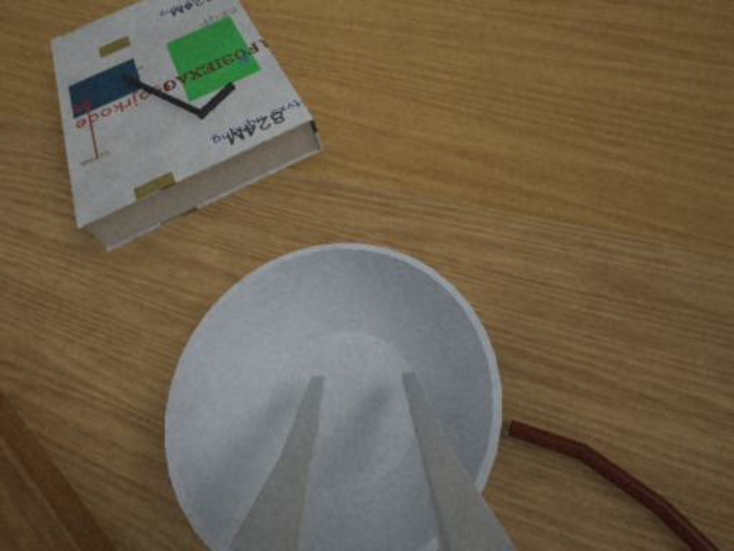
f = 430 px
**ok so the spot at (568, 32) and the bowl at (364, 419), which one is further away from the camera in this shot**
The spot at (568, 32)

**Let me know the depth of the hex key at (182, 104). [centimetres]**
26.0 centimeters

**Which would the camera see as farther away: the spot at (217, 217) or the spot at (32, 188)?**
The spot at (32, 188)

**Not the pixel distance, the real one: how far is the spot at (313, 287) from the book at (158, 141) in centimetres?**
14.1 centimeters

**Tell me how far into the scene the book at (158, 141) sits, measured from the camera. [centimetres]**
25.4 centimeters

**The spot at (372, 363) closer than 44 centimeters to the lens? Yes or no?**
Yes

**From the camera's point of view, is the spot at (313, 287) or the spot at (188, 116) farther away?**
The spot at (188, 116)

